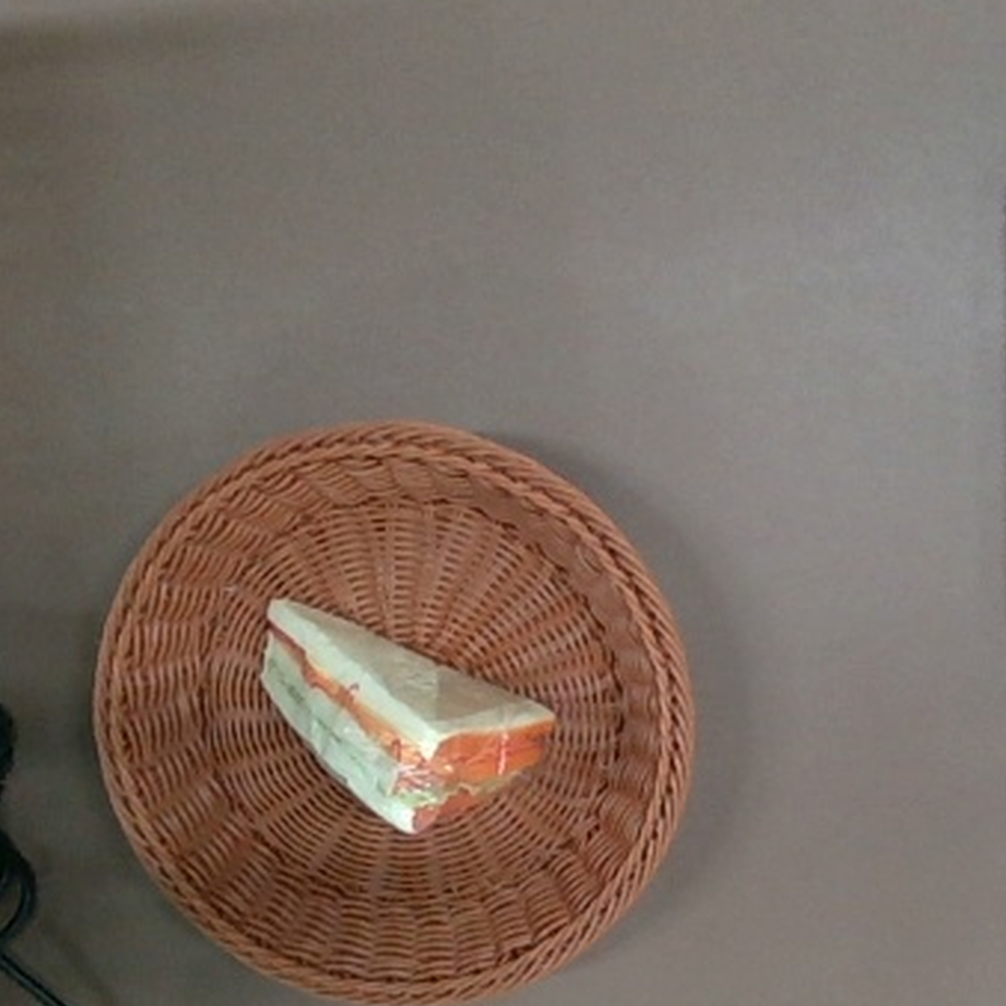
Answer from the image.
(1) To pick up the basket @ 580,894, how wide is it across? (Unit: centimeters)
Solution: 29.3 centimeters
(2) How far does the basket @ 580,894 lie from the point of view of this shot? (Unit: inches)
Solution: 23.5 inches
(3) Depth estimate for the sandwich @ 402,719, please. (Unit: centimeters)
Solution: 49.8 centimeters
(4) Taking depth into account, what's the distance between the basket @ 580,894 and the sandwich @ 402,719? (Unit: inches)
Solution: 6.1 inches
